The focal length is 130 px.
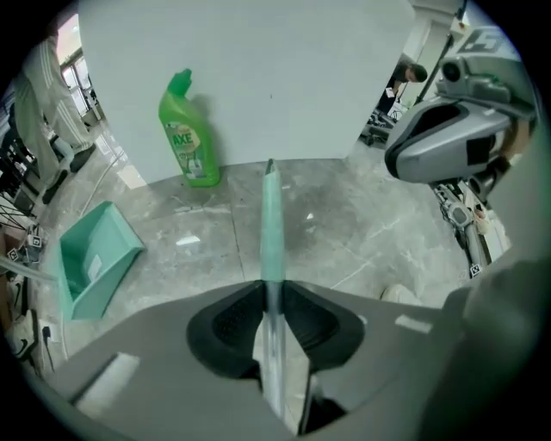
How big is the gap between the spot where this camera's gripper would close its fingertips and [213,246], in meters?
0.163

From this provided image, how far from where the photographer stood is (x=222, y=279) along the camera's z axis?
7.94 inches

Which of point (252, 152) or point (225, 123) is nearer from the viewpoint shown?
point (225, 123)

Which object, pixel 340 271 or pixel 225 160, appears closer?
pixel 340 271

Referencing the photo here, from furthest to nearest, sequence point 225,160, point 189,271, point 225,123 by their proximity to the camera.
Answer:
point 225,160 → point 225,123 → point 189,271

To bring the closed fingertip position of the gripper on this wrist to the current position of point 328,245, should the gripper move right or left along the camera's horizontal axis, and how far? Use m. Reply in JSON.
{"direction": "right", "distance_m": 0.115}

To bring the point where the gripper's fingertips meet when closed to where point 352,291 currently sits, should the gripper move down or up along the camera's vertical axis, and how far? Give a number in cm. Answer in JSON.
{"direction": "down", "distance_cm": 9.7}

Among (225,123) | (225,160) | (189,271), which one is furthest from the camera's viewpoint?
(225,160)

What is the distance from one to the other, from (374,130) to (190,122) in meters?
0.845

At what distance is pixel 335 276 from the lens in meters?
0.240

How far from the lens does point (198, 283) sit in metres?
0.192

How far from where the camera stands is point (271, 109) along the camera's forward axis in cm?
24.4

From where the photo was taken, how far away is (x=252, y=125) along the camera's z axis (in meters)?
0.264

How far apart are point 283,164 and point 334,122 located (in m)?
0.192

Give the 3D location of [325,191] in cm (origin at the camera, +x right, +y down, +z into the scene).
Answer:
(14.8, -8.0, 33.9)

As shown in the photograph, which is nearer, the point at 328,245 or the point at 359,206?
the point at 328,245

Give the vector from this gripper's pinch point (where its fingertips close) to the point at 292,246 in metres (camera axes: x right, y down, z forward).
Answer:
(0.032, -0.001, 0.146)

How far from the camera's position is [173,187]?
27.4 centimetres

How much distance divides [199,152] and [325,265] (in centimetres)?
34.0

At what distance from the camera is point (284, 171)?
1.143 ft

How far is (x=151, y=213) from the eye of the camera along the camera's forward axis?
0.235m

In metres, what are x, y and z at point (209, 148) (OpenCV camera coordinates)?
(-0.124, -0.143, 0.226)

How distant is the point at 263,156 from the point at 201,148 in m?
0.175

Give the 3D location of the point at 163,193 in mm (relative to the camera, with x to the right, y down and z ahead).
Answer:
(-268, -67, 262)

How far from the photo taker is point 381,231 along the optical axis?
1.016ft

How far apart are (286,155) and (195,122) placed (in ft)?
0.847

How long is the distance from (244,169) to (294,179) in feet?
0.440
